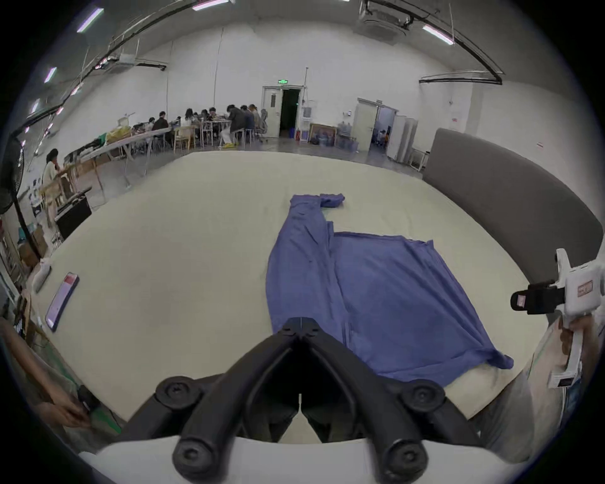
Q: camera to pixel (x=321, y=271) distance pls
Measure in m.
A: Around 0.315m
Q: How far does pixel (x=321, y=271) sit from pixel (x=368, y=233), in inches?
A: Around 8.7in
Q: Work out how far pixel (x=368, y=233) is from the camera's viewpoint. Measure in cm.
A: Around 46.2cm
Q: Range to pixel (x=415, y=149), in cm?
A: Around 532.9cm
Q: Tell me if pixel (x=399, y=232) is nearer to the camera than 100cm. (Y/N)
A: Y
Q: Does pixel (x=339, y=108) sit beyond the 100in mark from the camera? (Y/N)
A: Y
